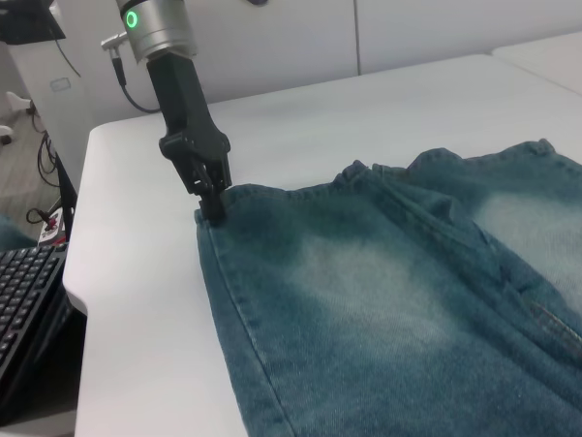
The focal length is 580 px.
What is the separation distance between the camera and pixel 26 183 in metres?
2.425

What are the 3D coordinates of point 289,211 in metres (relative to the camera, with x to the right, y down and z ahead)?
(-0.002, -0.006, 0.530)

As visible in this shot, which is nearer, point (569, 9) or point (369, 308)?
point (369, 308)

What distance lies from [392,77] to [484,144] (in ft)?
0.890

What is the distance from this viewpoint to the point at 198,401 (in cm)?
35.2

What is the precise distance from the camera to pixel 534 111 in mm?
648

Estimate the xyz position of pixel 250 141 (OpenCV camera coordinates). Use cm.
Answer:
(-4.8, -9.0, 69.3)

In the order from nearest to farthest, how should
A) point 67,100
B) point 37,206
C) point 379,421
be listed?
point 379,421, point 67,100, point 37,206

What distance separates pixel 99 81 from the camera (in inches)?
31.58

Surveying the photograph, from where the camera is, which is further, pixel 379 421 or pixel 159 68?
pixel 159 68

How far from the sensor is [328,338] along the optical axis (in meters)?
0.379

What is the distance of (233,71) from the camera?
0.828m

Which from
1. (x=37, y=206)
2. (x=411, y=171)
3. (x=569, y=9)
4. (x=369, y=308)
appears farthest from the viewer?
(x=37, y=206)

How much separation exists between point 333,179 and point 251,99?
299mm

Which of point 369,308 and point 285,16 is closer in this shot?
point 369,308

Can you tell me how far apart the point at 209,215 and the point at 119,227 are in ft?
0.302

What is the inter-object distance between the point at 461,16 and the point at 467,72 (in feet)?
0.379

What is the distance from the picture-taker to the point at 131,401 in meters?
0.361

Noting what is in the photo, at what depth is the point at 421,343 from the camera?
362 mm

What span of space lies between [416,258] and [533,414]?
0.517 feet

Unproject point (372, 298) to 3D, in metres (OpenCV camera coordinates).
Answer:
(0.057, 0.056, 0.407)

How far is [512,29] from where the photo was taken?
35.10 inches

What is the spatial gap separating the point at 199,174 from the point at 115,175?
0.197m
